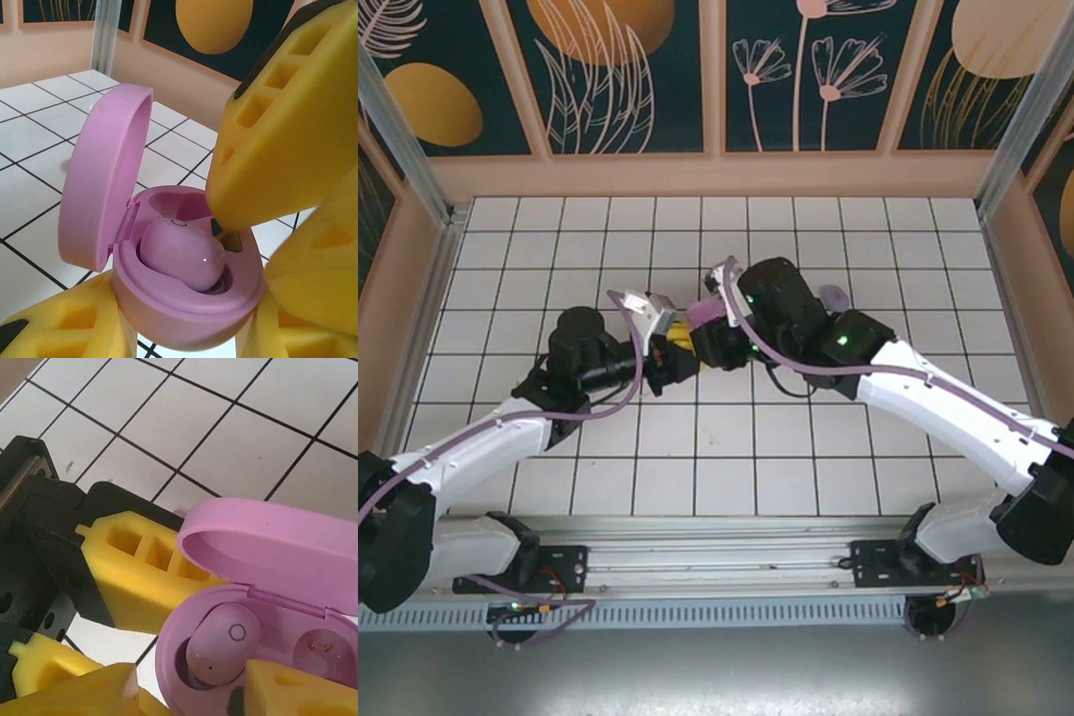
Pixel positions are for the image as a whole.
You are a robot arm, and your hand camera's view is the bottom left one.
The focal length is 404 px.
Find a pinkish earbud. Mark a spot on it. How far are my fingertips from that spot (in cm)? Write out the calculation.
Where the fingertips would meet: at (191, 682), depth ≈ 9.3 cm
Pinkish earbud: at (215, 650), depth ≈ 10.1 cm
Ahead = object depth - fingertip depth = 10.1 - 9.3 = 0.8 cm
Right of the fingertips ≈ 0.6 cm
Down from the fingertips ≈ -0.5 cm
Total distance = √(ahead² + right² + down²) = √(0.8² + 0.6² + (-0.5)²) = 1.1 cm
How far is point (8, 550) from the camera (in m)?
0.117
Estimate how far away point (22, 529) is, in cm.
12.1
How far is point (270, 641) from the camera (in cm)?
10.5
